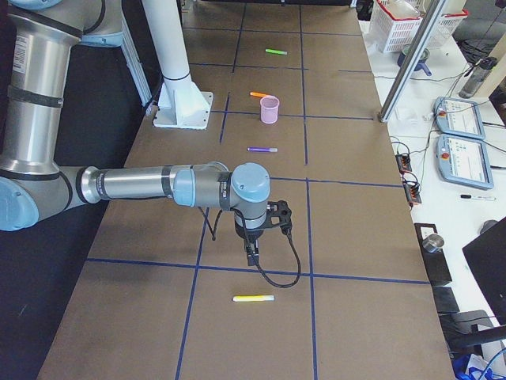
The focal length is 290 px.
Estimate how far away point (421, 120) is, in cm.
160.2
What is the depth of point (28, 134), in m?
0.567
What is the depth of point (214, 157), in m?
1.311
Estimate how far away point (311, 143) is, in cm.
135.7
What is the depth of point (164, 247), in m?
1.065
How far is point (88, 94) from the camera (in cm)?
111.0
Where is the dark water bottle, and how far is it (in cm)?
(476, 75), 164.8 cm
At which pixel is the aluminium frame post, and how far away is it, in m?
(384, 115), 1.411 m
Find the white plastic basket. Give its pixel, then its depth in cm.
(394, 22), 179.8 cm
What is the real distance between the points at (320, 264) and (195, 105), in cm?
94.6
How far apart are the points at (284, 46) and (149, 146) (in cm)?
108.6
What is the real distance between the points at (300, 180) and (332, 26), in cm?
132.4
